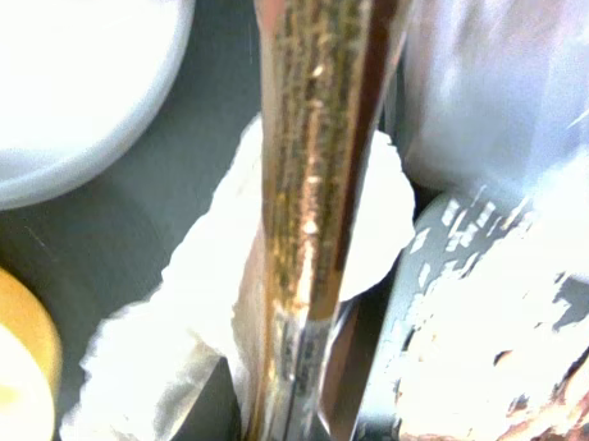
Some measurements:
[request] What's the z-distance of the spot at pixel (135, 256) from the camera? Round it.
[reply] 19 centimeters from the camera.
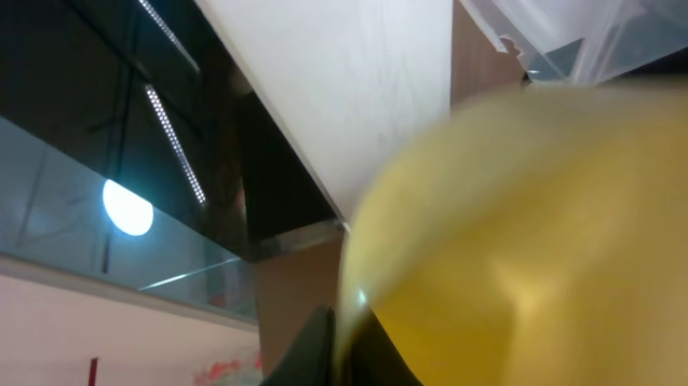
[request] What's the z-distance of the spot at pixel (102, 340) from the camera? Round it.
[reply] 168 centimeters from the camera.
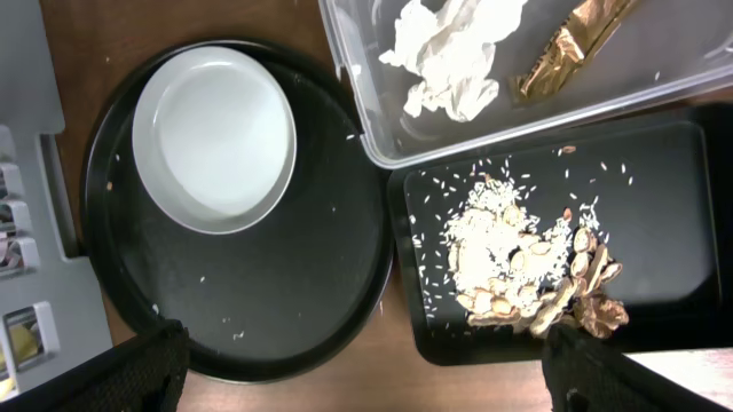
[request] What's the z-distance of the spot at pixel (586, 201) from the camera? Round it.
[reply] 33 centimeters from the camera.
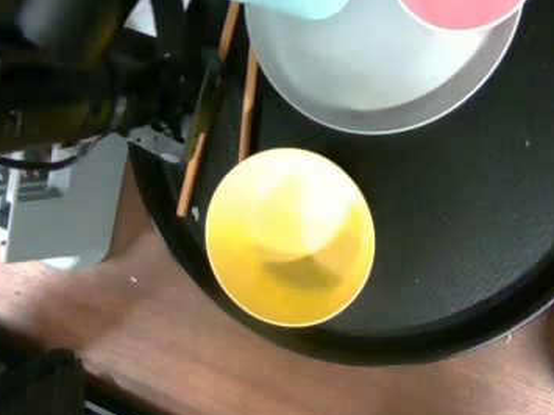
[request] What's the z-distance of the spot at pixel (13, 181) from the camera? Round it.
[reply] 32 centimeters from the camera.
